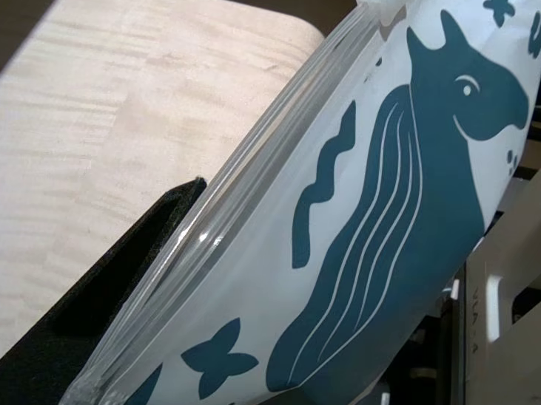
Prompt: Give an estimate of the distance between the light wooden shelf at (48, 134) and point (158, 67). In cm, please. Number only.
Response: 9.0

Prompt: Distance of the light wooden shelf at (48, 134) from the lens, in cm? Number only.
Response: 32.9

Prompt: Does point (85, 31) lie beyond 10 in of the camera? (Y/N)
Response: Y

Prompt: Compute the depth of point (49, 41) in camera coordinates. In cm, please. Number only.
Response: 37.6

